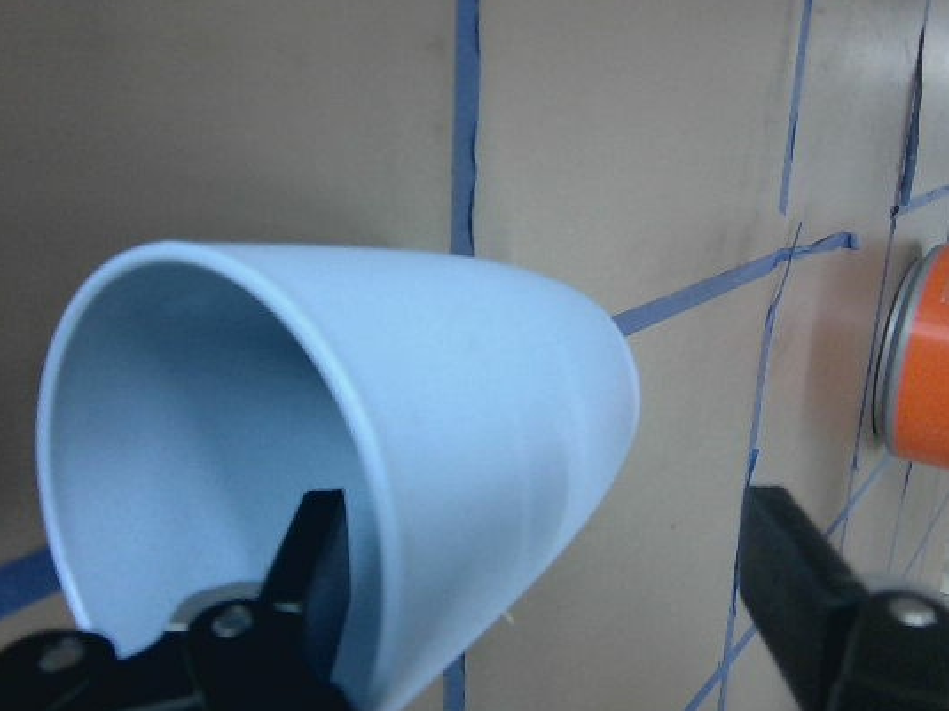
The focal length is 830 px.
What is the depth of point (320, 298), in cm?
11.0
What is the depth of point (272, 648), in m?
0.099
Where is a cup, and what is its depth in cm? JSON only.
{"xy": [226, 382], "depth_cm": 15.9}
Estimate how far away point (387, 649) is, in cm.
10.3
